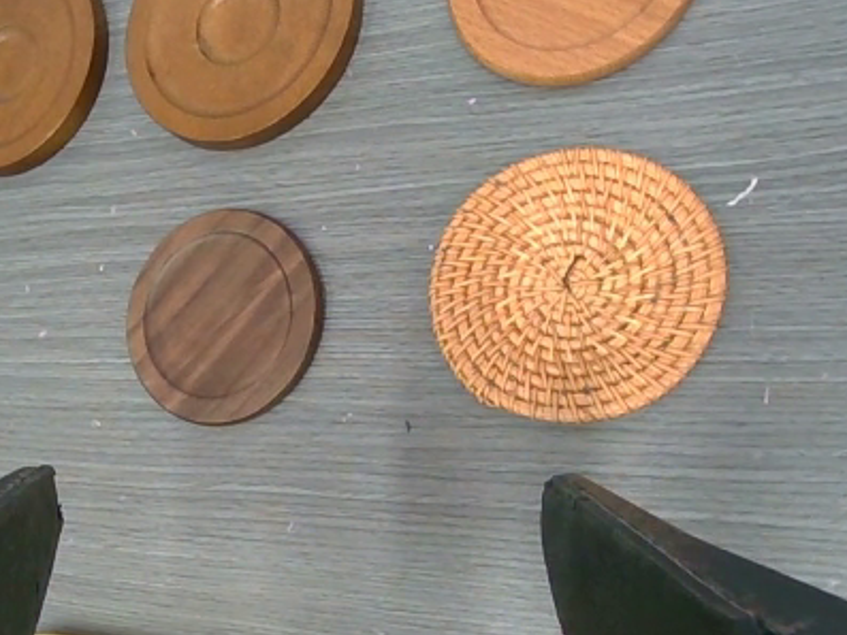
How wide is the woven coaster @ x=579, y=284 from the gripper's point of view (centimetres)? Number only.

9.7

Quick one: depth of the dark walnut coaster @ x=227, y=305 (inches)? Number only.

13.5

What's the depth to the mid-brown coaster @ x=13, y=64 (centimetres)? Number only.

40.6

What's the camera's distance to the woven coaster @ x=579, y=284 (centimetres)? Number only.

28.8

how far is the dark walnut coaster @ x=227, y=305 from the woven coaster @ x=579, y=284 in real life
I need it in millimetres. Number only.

138

